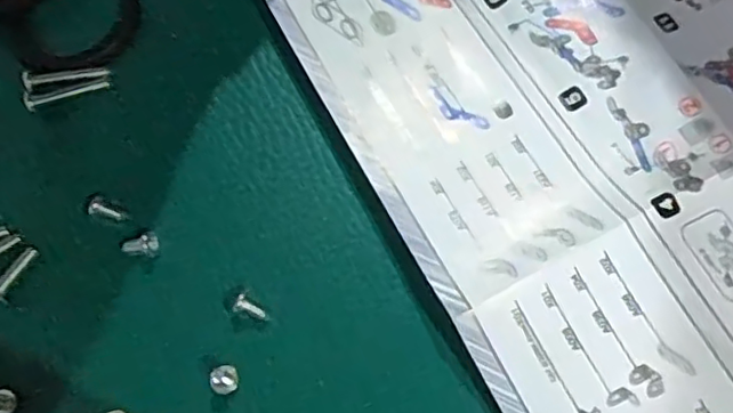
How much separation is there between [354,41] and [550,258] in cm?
7.8

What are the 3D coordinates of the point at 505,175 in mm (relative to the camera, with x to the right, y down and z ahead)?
(34, -8, 168)

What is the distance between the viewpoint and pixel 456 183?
16.8 cm

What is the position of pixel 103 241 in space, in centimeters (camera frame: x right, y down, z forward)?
(-6.6, 0.9, 17.1)

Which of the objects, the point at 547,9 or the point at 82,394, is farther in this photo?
the point at 547,9

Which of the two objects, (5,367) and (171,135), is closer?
(5,367)

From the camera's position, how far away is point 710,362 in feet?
0.49

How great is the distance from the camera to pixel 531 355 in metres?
0.15

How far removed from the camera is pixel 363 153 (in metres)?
0.17

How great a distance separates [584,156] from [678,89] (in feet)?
0.10

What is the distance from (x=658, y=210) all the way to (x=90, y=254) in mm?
138

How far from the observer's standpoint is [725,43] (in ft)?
0.60

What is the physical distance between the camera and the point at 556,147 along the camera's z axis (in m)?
0.17

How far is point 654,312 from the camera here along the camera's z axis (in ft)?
0.50

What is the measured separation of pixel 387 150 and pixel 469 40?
40 mm

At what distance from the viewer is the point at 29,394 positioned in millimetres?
158

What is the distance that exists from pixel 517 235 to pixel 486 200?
1.2 centimetres

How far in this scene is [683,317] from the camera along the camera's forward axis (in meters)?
0.15

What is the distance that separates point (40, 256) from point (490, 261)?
110 millimetres

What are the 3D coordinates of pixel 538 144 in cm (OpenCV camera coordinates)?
(4.3, -1.6, 17.1)
